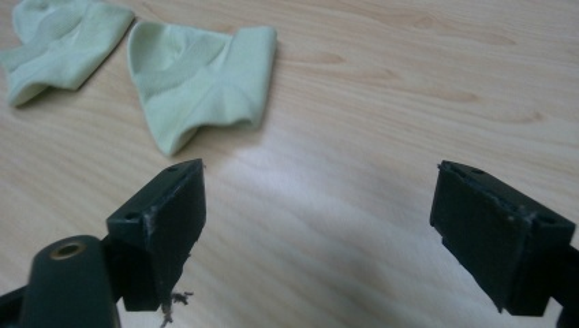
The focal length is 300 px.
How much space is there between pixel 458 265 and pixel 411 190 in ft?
0.13

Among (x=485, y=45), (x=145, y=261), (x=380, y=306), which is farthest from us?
(x=485, y=45)

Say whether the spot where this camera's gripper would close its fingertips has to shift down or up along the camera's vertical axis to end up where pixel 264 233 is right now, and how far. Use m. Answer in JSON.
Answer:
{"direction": "down", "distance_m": 0.027}

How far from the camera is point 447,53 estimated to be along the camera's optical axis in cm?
19.6

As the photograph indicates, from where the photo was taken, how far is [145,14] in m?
0.25

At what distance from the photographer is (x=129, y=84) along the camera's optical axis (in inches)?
8.17

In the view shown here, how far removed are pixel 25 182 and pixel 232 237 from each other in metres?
0.13

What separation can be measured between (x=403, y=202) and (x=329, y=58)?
0.11 m

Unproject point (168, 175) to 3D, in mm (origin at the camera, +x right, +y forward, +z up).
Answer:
(-34, 85, -3)

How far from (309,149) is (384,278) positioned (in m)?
0.07

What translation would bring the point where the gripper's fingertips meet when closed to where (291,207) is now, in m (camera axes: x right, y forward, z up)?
(-0.008, 0.037, -0.015)

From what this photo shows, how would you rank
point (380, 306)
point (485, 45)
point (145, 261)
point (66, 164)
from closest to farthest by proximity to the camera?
point (145, 261)
point (380, 306)
point (66, 164)
point (485, 45)

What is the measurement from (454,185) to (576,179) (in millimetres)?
110

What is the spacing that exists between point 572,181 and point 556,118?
1.57 inches

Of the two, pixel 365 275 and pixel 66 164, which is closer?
pixel 365 275

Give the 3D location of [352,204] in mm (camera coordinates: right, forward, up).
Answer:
(32, 148, -20)

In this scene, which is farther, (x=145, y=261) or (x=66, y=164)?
(x=66, y=164)

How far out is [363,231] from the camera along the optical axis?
0.460 feet

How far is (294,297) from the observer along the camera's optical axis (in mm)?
128

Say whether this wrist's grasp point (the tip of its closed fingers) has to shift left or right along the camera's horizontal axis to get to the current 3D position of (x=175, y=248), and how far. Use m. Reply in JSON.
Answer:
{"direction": "left", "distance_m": 0.038}

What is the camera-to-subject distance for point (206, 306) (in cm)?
12.9

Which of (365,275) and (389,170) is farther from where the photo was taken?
(389,170)

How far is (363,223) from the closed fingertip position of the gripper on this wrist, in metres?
0.05

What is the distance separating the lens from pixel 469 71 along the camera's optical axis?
0.19 m

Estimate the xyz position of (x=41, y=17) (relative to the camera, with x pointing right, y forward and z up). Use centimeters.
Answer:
(-21.0, 25.1, 12.5)

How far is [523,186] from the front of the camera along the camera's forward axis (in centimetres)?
14.4

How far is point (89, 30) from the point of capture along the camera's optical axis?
22.6cm
